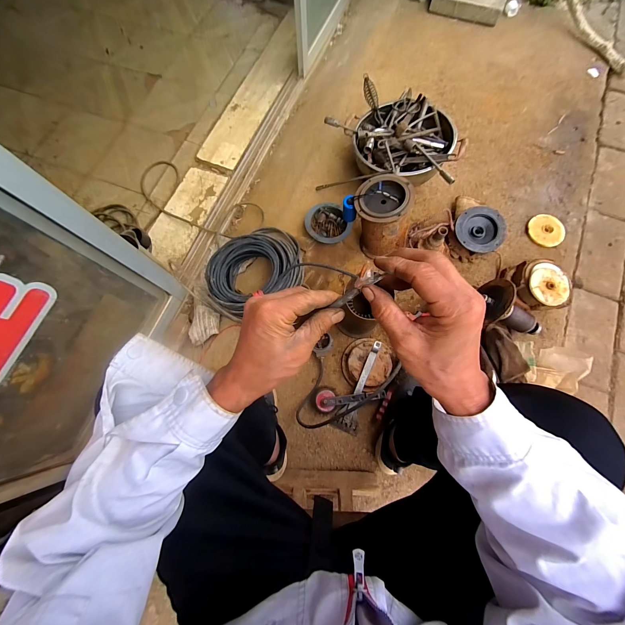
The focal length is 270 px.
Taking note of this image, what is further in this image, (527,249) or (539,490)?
(527,249)

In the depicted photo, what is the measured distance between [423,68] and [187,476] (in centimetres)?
152.7

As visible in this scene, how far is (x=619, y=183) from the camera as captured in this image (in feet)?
3.082

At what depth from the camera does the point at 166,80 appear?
114.5 centimetres

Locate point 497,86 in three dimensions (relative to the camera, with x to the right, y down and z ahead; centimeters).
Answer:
(71.1, -87.4, 107.0)

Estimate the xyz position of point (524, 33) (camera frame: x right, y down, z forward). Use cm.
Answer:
(88.3, -116.8, 116.1)

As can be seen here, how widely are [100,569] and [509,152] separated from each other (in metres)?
1.383

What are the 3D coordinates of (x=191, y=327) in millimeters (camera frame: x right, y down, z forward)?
(-369, 47, 814)

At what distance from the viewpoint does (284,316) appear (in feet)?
0.806

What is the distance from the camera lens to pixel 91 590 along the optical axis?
19.6cm

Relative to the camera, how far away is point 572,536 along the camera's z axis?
0.696 feet

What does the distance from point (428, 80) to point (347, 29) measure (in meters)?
0.468

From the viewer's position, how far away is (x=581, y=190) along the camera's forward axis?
93.5 centimetres

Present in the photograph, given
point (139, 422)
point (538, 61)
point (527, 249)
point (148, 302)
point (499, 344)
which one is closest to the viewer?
point (139, 422)

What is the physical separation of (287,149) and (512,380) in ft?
3.369

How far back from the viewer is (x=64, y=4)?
1250 mm

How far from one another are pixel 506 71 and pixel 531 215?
2.234 feet

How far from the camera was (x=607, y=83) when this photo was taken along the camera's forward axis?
3.547 feet

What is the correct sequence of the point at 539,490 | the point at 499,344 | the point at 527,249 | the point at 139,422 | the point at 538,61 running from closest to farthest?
1. the point at 539,490
2. the point at 139,422
3. the point at 499,344
4. the point at 527,249
5. the point at 538,61

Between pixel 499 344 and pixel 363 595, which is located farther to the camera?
pixel 499 344

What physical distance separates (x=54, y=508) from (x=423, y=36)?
1746 mm

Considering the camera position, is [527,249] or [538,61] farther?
[538,61]

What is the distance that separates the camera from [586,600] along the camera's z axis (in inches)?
8.32
